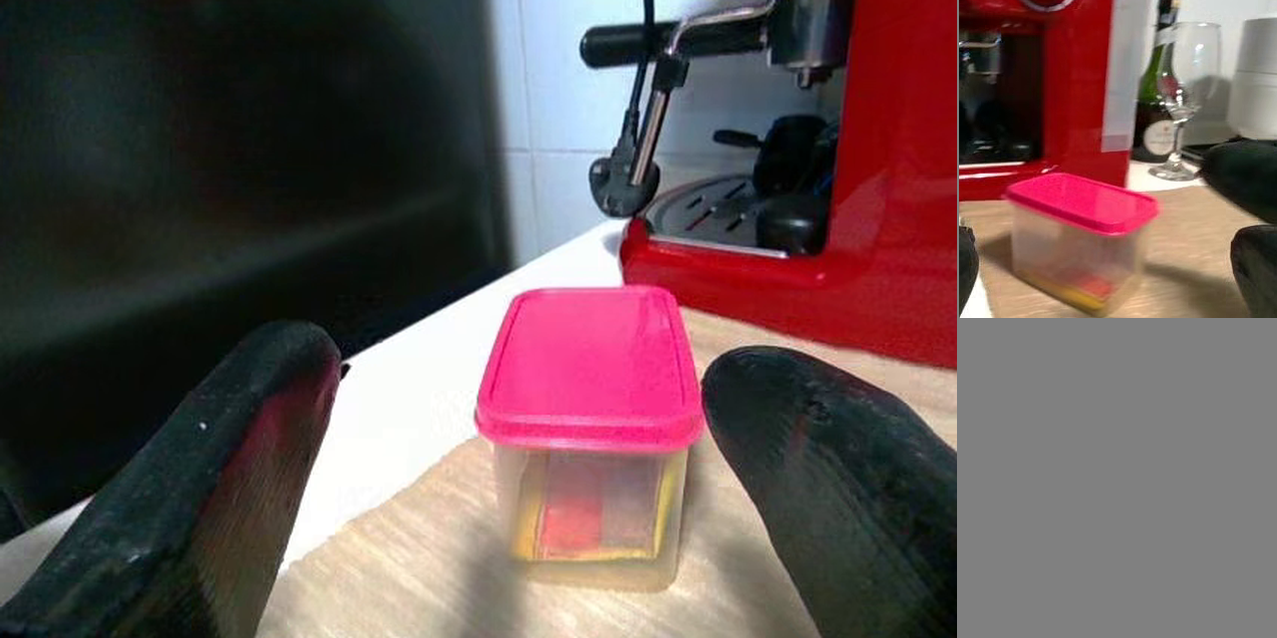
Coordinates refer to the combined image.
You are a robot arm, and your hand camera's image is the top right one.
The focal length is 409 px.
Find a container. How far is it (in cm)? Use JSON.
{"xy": [1079, 242], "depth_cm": 25.3}
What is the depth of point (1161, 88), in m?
0.58
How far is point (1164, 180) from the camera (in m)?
0.55
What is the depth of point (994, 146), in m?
0.49
